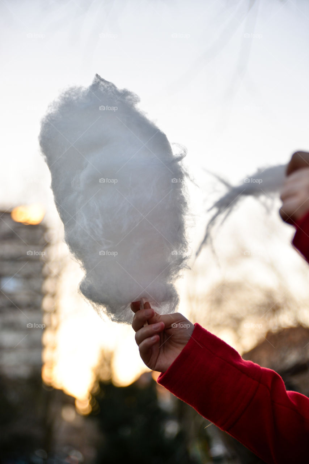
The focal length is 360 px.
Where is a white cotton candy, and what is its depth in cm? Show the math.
Position in the image: (117, 198)
Opposite edges: (89, 87), (159, 311)
Apparent span = sqrt((159 - 89)^2 + (311 - 87)^2) = 235 px
True span ≈ 30.1 cm
Distance = focal length * true span / apparent span = 360 * 30.1 / 235 = 46.1 cm
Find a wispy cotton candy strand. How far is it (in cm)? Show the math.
Position in the image: (241, 190)
Opposite edges: (195, 254), (284, 164)
Apparent span = sqrt((284 - 195)^2 + (254 - 164)^2) = 127 px
True span ≈ 14.4 cm
Distance = focal length * true span / apparent span = 360 * 14.4 / 127 = 40.8 cm
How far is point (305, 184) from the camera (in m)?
0.299
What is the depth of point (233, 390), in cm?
41.5
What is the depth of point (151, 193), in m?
0.453
